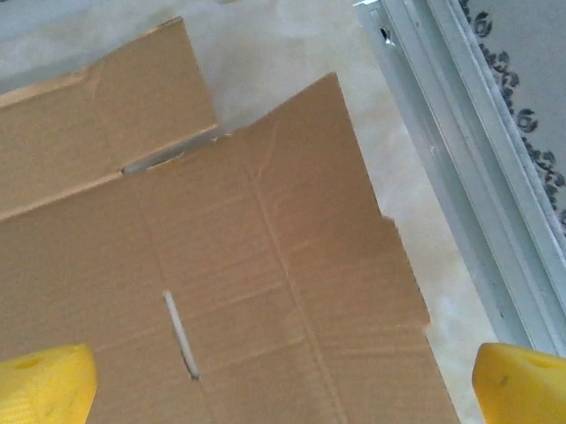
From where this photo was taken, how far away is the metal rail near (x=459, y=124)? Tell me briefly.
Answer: Estimated at 7.8 inches.
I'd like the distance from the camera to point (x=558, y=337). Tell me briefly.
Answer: Roughly 7.3 inches.
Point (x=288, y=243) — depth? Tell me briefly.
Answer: I'd say 6.7 inches.
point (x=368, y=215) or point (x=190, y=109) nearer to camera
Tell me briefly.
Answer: I'd say point (x=368, y=215).
